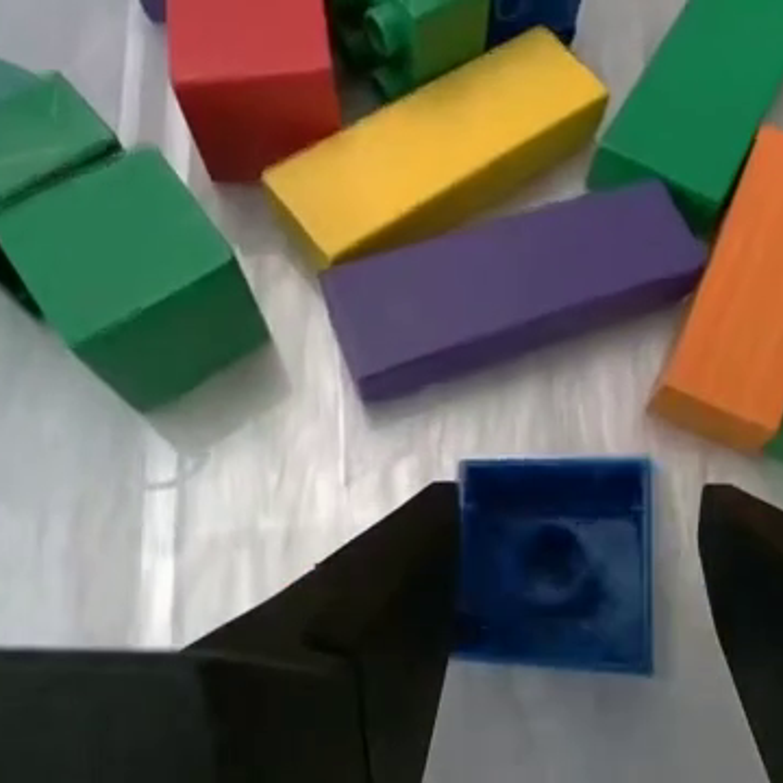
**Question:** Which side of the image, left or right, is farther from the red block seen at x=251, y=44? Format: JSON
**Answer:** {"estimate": "right"}

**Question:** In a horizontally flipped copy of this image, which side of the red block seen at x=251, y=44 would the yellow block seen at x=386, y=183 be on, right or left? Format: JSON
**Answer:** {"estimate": "left"}

